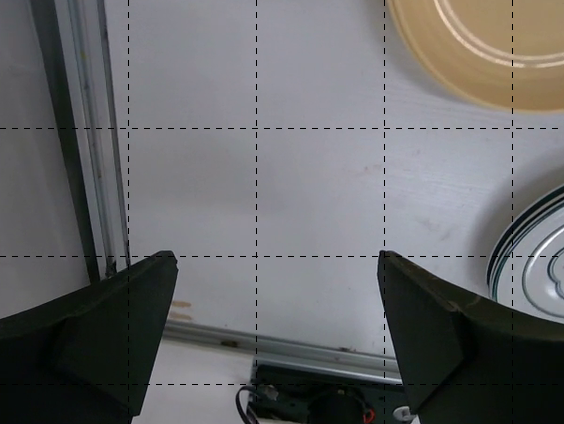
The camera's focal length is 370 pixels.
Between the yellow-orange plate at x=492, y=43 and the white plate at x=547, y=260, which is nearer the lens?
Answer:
The yellow-orange plate.
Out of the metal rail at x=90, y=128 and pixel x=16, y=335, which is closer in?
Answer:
Pixel x=16, y=335.
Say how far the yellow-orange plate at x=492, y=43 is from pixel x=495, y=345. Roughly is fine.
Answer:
23cm.
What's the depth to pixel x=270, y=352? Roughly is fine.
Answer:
41cm.
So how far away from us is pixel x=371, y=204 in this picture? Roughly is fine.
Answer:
30cm.
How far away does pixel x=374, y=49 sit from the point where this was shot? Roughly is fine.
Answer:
24cm.
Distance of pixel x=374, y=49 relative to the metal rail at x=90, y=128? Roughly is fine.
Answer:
26cm.
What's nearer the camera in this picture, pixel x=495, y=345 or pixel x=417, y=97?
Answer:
Pixel x=495, y=345.
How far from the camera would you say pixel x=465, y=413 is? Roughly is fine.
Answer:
8cm.
